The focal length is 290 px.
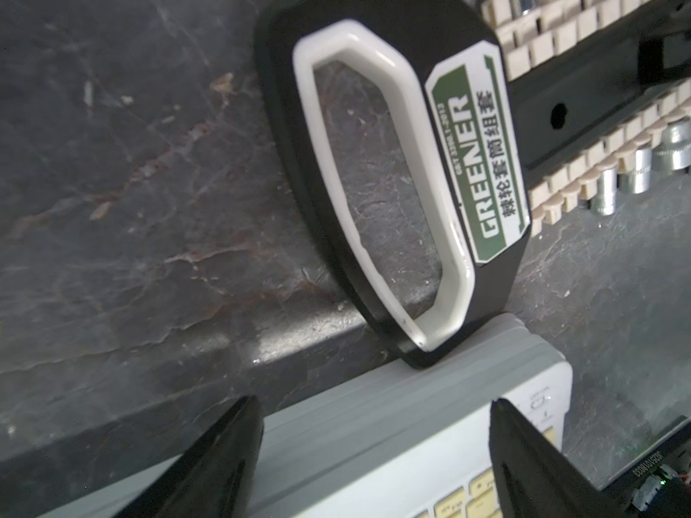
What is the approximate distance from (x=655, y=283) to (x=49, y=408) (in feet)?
1.099

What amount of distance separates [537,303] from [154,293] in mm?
181

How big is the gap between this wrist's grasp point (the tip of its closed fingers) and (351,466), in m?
0.019

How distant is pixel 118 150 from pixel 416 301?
114 mm

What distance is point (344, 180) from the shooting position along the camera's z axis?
104 mm

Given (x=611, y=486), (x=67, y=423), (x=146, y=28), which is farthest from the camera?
(x=611, y=486)

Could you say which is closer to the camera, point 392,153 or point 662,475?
point 392,153

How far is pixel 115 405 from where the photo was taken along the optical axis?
10.4cm

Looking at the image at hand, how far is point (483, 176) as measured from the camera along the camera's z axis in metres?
0.105

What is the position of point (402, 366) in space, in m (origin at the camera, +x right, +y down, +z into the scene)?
(0.026, 0.045, 0.130)

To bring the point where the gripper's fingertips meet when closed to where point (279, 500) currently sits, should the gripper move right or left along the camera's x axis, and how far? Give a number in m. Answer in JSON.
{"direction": "left", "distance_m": 0.030}

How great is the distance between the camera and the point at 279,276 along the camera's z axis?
108 mm

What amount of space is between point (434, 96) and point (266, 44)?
51 mm

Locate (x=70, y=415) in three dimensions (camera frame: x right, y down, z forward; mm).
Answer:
(-85, 46, 100)

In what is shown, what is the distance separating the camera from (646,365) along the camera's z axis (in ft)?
0.740

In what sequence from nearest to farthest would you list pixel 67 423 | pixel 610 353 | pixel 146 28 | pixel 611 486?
pixel 146 28 → pixel 67 423 → pixel 610 353 → pixel 611 486

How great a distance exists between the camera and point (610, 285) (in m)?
0.177

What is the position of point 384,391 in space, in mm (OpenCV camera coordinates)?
(17, 51, 120)

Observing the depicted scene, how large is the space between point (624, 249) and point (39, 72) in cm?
27.2

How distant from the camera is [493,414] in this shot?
88mm

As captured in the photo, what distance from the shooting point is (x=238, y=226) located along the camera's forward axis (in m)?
0.099

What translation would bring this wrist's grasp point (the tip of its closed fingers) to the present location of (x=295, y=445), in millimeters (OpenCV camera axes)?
(-27, 15, 13)

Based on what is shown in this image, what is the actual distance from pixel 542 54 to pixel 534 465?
12.6cm

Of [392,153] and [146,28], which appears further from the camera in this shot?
[392,153]

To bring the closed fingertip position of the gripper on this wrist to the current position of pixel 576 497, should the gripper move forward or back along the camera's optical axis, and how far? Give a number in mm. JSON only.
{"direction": "back", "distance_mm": 40}

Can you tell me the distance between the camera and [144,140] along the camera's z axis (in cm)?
8.5

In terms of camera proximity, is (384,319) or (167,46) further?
(384,319)
